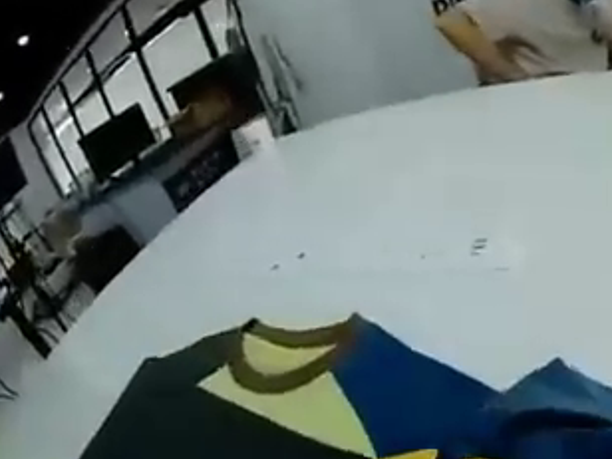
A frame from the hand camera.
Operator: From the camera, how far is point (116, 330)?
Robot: approximately 0.566 metres
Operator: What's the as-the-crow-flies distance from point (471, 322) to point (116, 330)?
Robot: approximately 0.504 metres
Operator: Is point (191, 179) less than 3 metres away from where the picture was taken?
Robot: yep
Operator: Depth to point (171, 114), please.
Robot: approximately 4.174 metres
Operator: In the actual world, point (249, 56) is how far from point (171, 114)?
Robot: approximately 2.038 metres
